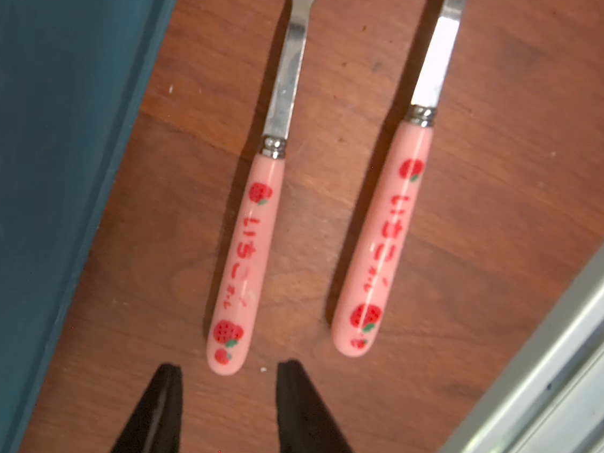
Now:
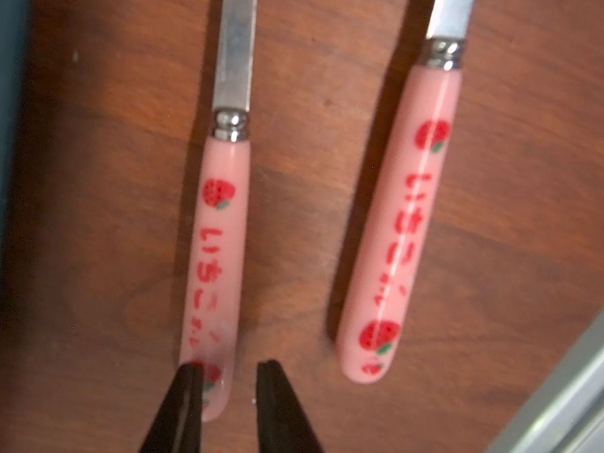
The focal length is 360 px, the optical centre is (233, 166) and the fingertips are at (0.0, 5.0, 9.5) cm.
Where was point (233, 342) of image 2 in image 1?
[255, 310]
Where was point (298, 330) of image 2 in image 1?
[303, 312]
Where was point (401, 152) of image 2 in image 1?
[389, 179]
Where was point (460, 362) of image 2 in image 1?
[429, 355]
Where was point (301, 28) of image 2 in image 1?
[327, 87]
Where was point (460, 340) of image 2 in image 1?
[429, 336]
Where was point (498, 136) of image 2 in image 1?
[461, 177]
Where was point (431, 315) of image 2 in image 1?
[407, 311]
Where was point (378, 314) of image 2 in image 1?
[366, 298]
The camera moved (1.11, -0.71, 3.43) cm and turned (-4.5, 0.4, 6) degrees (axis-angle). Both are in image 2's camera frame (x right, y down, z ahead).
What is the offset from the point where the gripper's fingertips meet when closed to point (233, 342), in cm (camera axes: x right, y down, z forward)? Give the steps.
Match in image 1: (255, 310)
Lens distortion: small
Without the rotation = (255, 310) rotated by (4.5, -0.4, -6) degrees = (265, 275)
Shift in y = 275 - 342 = -67 px
Pixels from centre = 275 - 166 = 109 px
Depth = (focal length * move down - pixels from centre * move ahead) / shift = (360 * (-0.71) - 109 * 3.43) / (-67) = (-255.6 - 373.87) / (-67) = -629.47 / (-67) = 9.4 cm
Right of the camera: about 0.0 cm
Down from the camera: about 4.3 cm
Offset = (right, down, depth) - fingertips = (0.0, 4.3, 9.4) - (0.0, 5.0, 9.5) = (0.0, -0.7, -0.1) cm
Is that point where the fingertips would close? yes
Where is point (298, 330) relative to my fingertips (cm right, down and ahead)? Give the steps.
Match in image 1: (303, 312)
Lens distortion: small
Without the rotation = (303, 312) rotated by (4.5, -0.4, -6) degrees = (312, 272)
Shift in y = 272 - 330 = -58 px
Pixels from centre = 272 - 166 = 106 px
Depth = (focal length * move down - pixels from centre * move ahead) / shift = (360 * (-0.71) - 106 * 3.43) / (-58) = (-255.6 - 363.58) / (-58) = -619.18 / (-58) = 10.7 cm
Right of the camera: about 1.9 cm
Down from the camera: about 4.6 cm
Offset = (right, down, depth) - fingertips = (1.9, 4.6, 10.7) - (0.0, 5.0, 9.5) = (1.9, -0.4, 1.2) cm
Is that point where the fingertips would close? maybe
